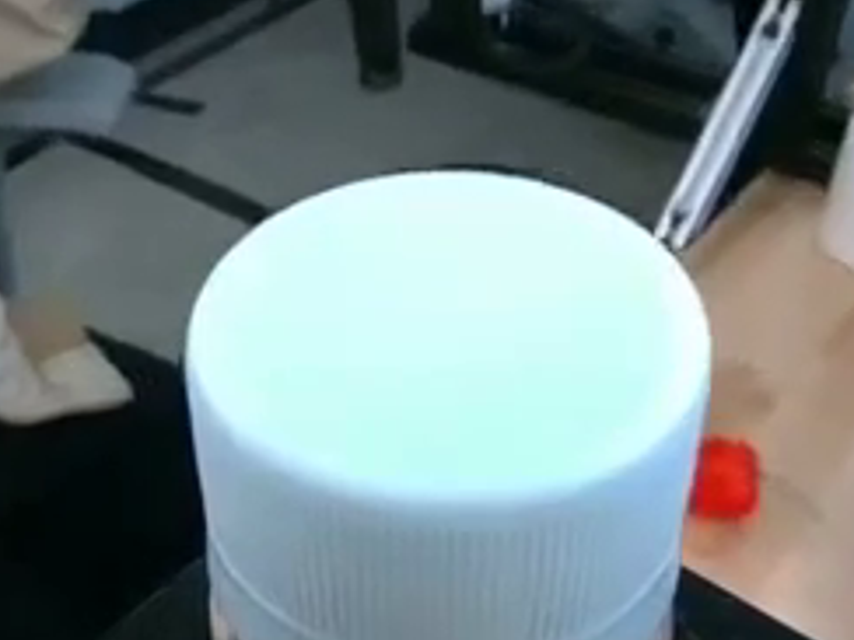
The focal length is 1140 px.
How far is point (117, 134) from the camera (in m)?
2.472
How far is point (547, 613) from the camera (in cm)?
6.2
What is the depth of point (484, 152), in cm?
234.1
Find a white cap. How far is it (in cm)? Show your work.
Pixel: (453, 340)
Endpoints: (200, 462), (693, 447)
Size in pixels = √((693 - 200)² + (462 - 447)²) = 493 px
Physical size ≈ 2.7 cm
Depth = focal length · physical size / size in pixels = 1140 · 2.7 / 493 = 6.2 cm
